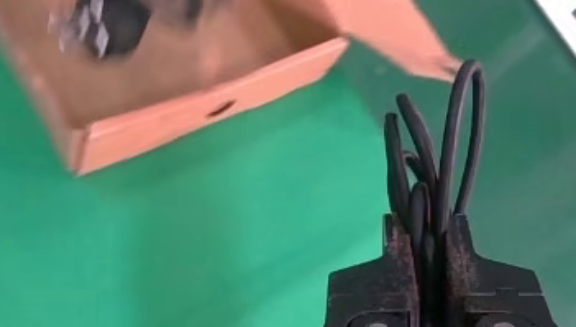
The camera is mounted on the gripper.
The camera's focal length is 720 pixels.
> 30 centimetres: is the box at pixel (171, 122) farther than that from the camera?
Yes.
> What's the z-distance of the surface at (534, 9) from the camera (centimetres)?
Approximately 168.2 centimetres.
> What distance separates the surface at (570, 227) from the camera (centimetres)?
The depth is 143.5 centimetres.
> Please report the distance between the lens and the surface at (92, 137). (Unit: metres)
It's roughly 0.362 metres from the lens.
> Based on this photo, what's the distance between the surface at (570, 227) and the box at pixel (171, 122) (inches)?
Looks like 48.5 inches.
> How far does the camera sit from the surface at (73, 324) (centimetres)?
It's roughly 36.8 centimetres from the lens.
